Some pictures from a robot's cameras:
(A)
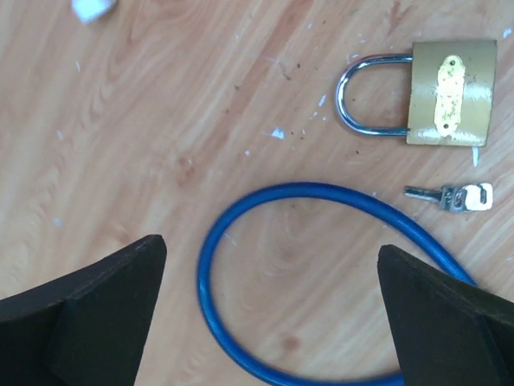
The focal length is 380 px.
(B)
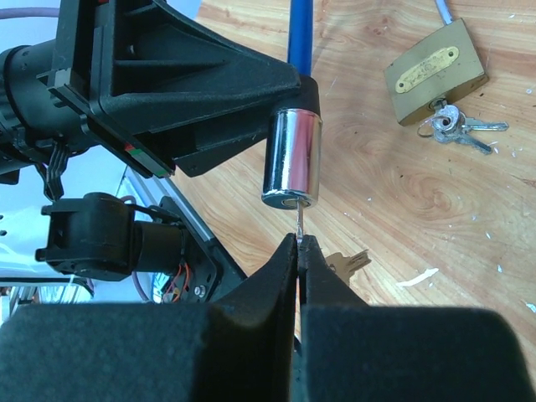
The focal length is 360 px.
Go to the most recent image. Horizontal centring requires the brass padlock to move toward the left.
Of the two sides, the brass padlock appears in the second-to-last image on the right.
